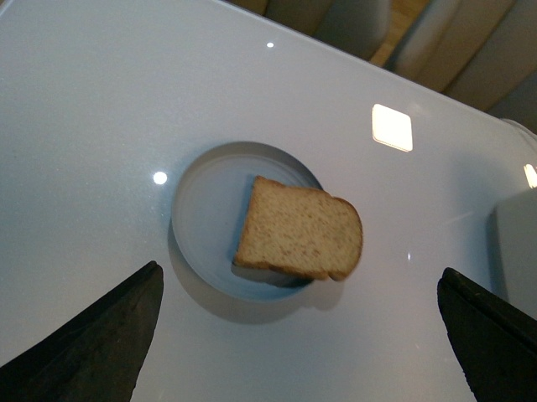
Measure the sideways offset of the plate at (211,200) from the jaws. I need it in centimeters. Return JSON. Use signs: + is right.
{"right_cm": -7.5}

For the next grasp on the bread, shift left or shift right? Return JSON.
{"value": "right"}

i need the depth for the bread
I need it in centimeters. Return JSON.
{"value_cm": 38.8}

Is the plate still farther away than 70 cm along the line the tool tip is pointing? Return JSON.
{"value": false}

